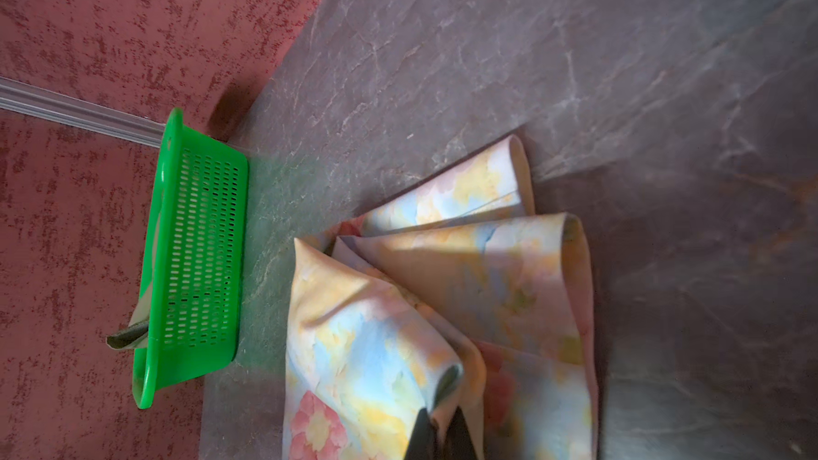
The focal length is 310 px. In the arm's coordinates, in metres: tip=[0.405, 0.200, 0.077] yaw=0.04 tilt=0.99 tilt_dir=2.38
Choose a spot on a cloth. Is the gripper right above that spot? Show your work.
Cloth: at (478, 324)
Where the gripper would land: (514, 396)
Error right in the image: about -0.014 m
Error up in the image: about 0.026 m
Image right, in the arm's axes = (cos(yaw), sin(yaw)) = (cos(0.04), sin(0.04)) = (0.999, 0.040)
Image up, in the arm's axes = (-sin(yaw), cos(yaw)) = (-0.040, 0.999)
Move = error right * image right + error up * image up = -0.014 * (0.999, 0.040) + 0.026 * (-0.040, 0.999) = (-0.015, 0.025) m
Target = tip + move = (0.405, 0.200) + (-0.015, 0.025) = (0.390, 0.225) m
Length of the move = sqrt((-0.015)^2 + 0.025^2) = 0.029 m
Lined up (within 0.02 m)? 0.029 >= 0.02, so no
